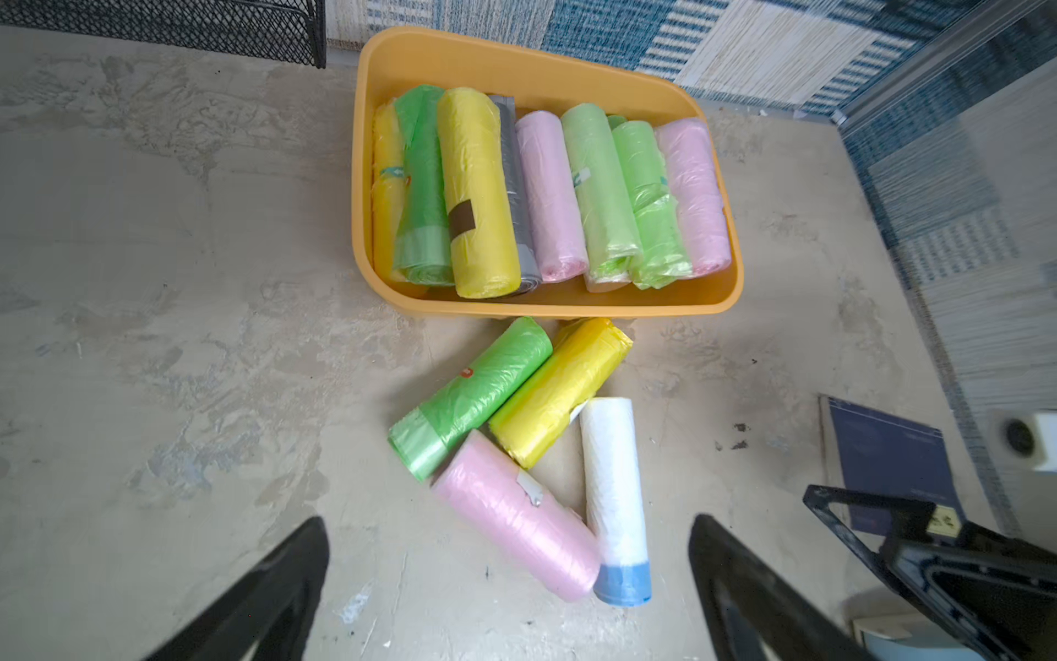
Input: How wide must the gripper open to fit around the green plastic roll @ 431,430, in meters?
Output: ~0.039 m
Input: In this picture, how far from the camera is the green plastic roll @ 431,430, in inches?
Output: ~10.7 in
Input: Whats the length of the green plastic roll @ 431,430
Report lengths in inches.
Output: ~5.6 in
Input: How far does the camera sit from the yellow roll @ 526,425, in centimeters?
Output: ~28.7 cm
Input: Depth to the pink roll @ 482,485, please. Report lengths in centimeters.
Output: ~26.0 cm
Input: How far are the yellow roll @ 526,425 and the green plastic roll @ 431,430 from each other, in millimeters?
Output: ~72 mm
